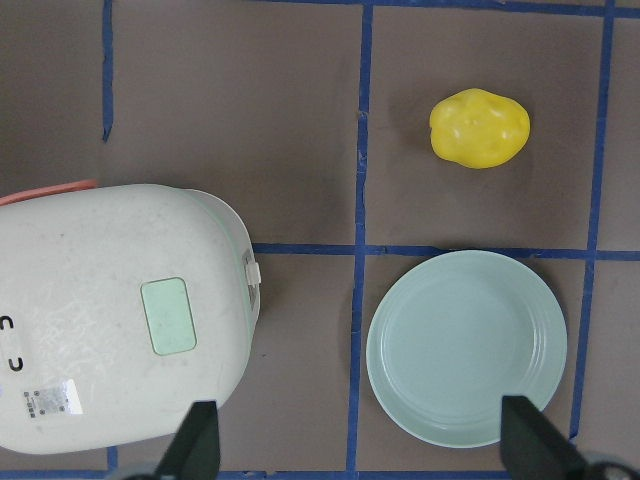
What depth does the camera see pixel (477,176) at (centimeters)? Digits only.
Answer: 45.2
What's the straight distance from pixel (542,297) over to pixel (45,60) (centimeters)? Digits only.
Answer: 52.3
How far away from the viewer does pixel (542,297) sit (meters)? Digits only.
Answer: 0.450
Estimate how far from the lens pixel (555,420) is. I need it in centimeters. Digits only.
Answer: 48.2
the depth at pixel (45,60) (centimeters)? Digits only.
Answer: 42.7
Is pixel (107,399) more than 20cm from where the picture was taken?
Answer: Yes.
